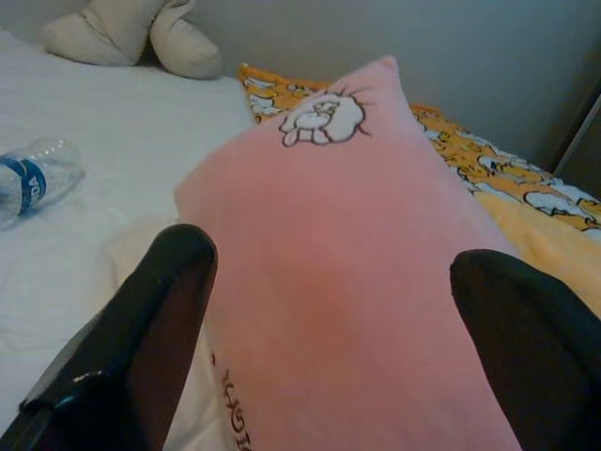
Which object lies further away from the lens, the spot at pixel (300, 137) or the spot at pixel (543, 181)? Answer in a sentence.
The spot at pixel (543, 181) is the more distant one.
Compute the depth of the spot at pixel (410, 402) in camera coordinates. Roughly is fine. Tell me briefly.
17 cm, roughly.
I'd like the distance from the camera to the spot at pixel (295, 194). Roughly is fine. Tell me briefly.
Looks like 26 cm.
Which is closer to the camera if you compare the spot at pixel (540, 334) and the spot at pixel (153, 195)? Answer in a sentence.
That's the spot at pixel (540, 334).
